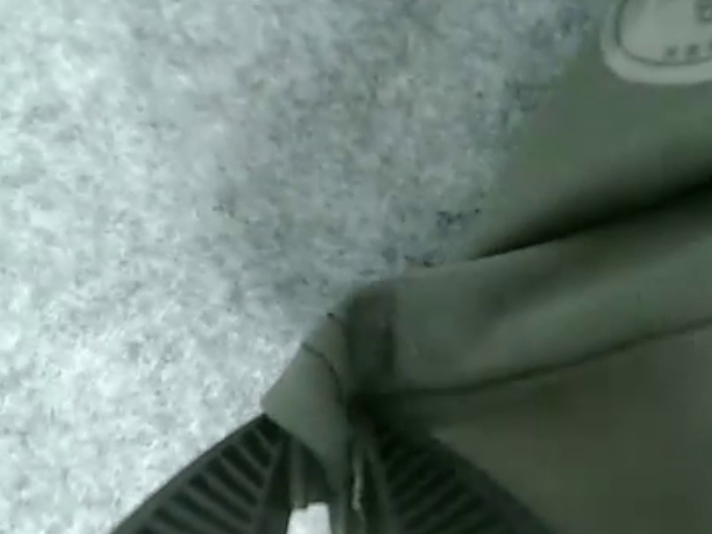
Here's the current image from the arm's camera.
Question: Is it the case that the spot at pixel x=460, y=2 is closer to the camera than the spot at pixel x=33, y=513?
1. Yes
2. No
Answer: 1

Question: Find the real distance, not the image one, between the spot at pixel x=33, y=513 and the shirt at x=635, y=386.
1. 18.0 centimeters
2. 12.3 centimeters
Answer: 2

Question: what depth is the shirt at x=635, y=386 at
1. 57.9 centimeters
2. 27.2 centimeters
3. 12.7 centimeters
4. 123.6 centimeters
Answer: 3

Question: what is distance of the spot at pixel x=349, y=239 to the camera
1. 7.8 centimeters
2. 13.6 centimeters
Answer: 2

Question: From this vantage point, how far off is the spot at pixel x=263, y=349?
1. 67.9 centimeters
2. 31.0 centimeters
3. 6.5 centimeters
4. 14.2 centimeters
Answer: 4

